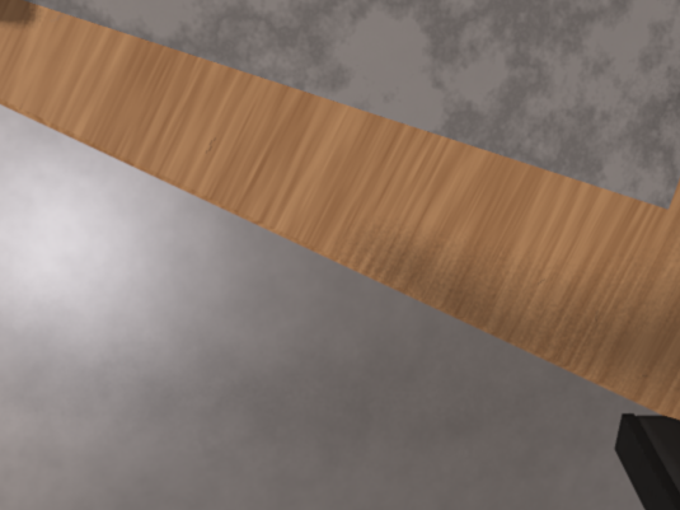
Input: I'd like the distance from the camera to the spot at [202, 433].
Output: 0.949m.
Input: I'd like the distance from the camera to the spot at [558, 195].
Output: 0.313m.
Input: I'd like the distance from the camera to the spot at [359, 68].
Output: 0.271m.
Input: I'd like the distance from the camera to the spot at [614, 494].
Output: 1.209m.
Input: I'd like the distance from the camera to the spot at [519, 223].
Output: 0.310m.
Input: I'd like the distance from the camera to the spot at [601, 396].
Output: 1.153m.
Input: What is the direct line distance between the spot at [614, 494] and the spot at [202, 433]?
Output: 0.684m.
